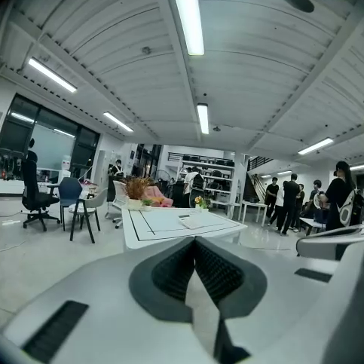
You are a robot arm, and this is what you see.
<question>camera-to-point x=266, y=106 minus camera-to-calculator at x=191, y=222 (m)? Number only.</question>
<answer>1.04</answer>
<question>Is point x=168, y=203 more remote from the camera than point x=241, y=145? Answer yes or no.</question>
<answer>No.</answer>
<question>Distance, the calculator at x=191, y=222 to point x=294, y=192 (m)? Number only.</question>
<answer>3.39</answer>
